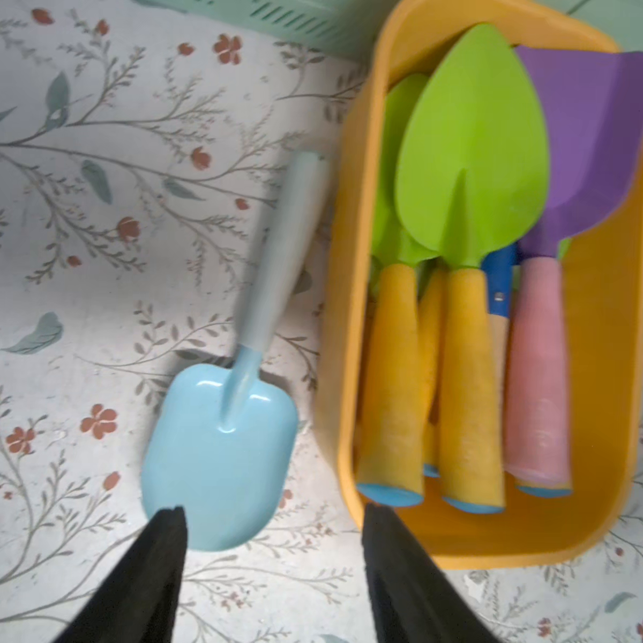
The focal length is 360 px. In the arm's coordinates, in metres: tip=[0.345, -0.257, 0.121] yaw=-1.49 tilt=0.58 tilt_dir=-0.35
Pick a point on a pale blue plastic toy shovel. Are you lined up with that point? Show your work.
Pale blue plastic toy shovel: at (218, 454)
Spot straight below the gripper: (218, 429)
Error right in the image ≈ 0.000 m
Error up in the image ≈ -0.012 m
Image right, in the arm's axes = (cos(yaw), sin(yaw)) = (cos(-1.49), sin(-1.49)) = (0.081, -0.997)
Image up, in the arm's axes = (-sin(yaw), cos(yaw)) = (0.997, 0.081)
Move = error right * image right + error up * image up = 0.000 * (0.081, -0.997) + (-0.012) * (0.997, 0.081) = (-0.012, -0.001) m
Goal = tip + move = (0.345, -0.257) + (-0.012, -0.001) = (0.333, -0.258) m
Distance to move = sqrt((-0.012)^2 + (-0.001)^2) = 0.012 m
Lined up (within 0.02 m)? 0.012 < 0.02, so yes
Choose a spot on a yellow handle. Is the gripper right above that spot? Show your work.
Yellow handle: at (468, 389)
Spot straight below the gripper: (218, 429)
Error right in the image ≈ 0.106 m
Error up in the image ≈ 0.024 m
Image right, in the arm's axes = (cos(yaw), sin(yaw)) = (cos(-1.49), sin(-1.49)) = (0.081, -0.997)
Image up, in the arm's axes = (-sin(yaw), cos(yaw)) = (0.997, 0.081)
Move = error right * image right + error up * image up = 0.106 * (0.081, -0.997) + 0.024 * (0.997, 0.081) = (0.033, -0.104) m
Goal = tip + move = (0.345, -0.257) + (0.033, -0.104) = (0.378, -0.361) m
Distance to move = sqrt(0.033^2 + (-0.104)^2) = 0.109 m
Lined up (within 0.02 m)? 0.109 >= 0.02, so no
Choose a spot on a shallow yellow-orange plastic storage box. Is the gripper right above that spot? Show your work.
Shallow yellow-orange plastic storage box: at (539, 532)
Spot straight below the gripper: (218, 429)
Error right in the image ≈ 0.155 m
Error up in the image ≈ -0.047 m
Image right, in the arm's axes = (cos(yaw), sin(yaw)) = (cos(-1.49), sin(-1.49)) = (0.081, -0.997)
Image up, in the arm's axes = (-sin(yaw), cos(yaw)) = (0.997, 0.081)
Move = error right * image right + error up * image up = 0.155 * (0.081, -0.997) + (-0.047) * (0.997, 0.081) = (-0.034, -0.158) m
Goal = tip + move = (0.345, -0.257) + (-0.034, -0.158) = (0.311, -0.415) m
Distance to move = sqrt((-0.034)^2 + (-0.158)^2) = 0.162 m
Lined up (within 0.02 m)? 0.162 >= 0.02, so no
